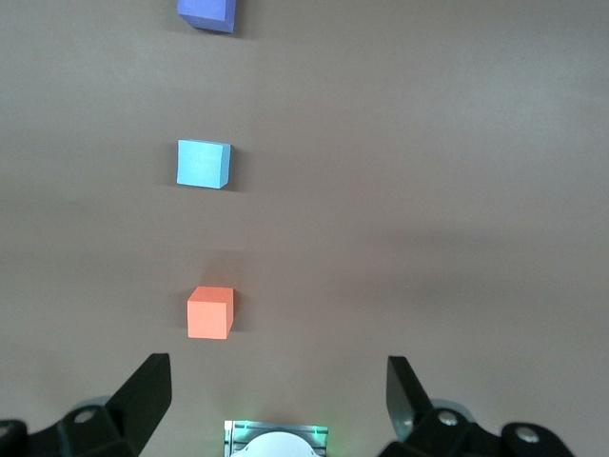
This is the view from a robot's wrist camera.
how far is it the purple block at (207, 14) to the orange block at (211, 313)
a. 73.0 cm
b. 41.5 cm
b. 41.5 cm
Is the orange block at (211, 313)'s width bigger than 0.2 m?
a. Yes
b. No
b. No
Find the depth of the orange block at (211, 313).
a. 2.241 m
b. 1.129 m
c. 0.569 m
c. 0.569 m
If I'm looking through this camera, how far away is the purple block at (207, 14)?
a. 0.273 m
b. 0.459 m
b. 0.459 m
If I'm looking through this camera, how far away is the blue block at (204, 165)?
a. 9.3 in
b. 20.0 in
b. 20.0 in
